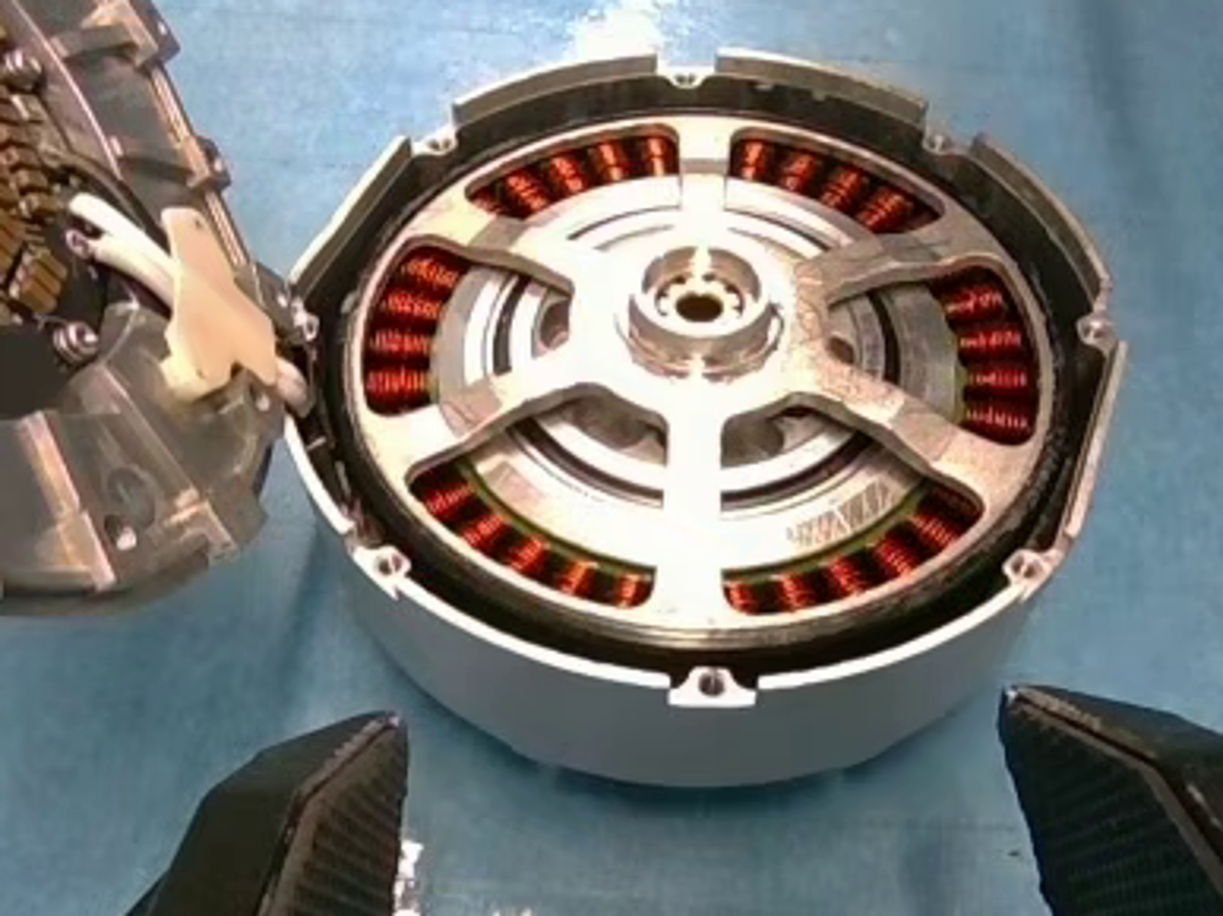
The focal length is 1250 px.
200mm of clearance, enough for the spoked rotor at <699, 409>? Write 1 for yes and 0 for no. 1
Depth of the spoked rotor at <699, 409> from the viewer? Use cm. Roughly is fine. Approximately 13cm
